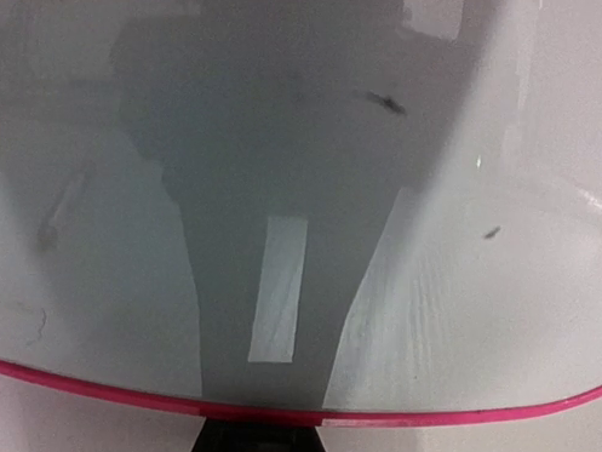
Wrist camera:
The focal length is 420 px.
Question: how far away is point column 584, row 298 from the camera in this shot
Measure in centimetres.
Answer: approx. 11.1 centimetres

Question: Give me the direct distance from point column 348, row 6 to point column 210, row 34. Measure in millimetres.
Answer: approx. 28 millimetres

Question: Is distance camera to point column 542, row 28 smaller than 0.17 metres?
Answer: yes

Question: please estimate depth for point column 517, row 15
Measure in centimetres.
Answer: approx. 8.0 centimetres

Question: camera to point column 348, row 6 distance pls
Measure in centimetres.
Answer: approx. 7.6 centimetres

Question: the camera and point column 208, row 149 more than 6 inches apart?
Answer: no

